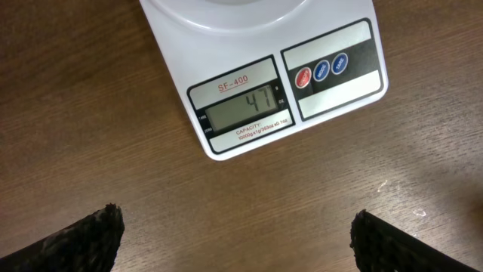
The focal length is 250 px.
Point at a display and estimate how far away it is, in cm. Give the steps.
Location: (252, 104)
Endpoints: (209, 120), (273, 96)
Span in pixels = √((273 - 209)² + (120 - 96)²) = 68 px
Actual span ≈ 5.2 cm
Distance = focal length · actual span / span in pixels = 250 · 5.2 / 68 = 19.1 cm
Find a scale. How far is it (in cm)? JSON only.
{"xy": [275, 63], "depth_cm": 17.8}
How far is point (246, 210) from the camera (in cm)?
21.8
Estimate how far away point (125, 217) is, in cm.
21.6
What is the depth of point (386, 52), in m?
0.201
